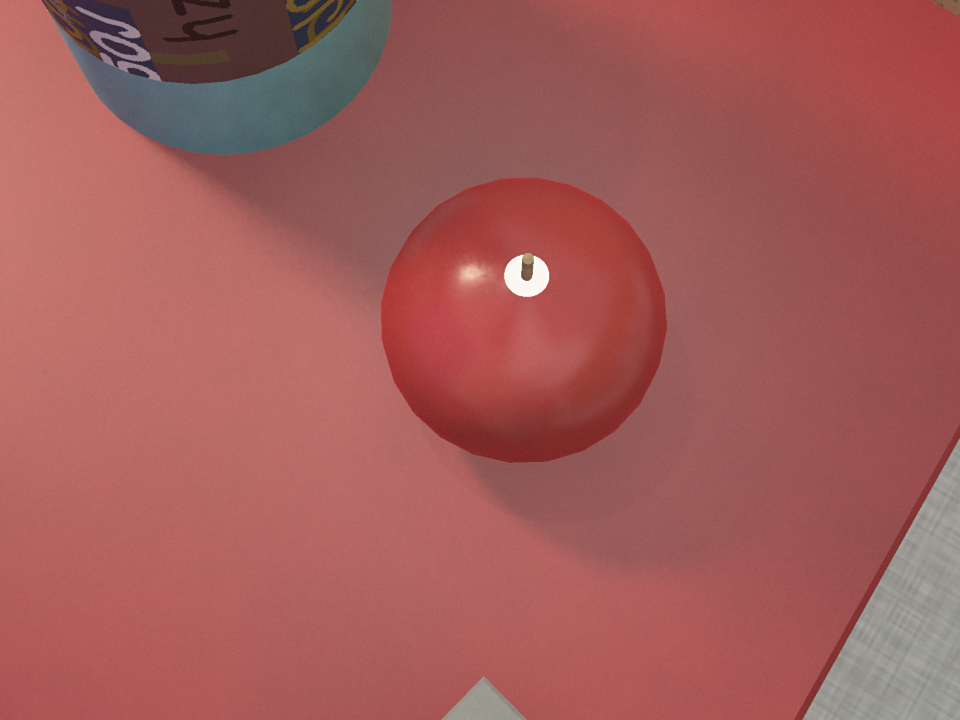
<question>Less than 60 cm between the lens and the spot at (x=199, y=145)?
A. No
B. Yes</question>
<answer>B</answer>
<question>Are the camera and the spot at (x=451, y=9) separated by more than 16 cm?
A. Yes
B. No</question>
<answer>A</answer>
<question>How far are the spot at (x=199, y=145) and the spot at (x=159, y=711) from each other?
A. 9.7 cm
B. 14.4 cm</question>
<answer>B</answer>
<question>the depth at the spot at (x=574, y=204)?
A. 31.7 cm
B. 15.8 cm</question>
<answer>A</answer>
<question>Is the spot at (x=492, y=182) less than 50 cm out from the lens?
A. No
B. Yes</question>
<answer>B</answer>
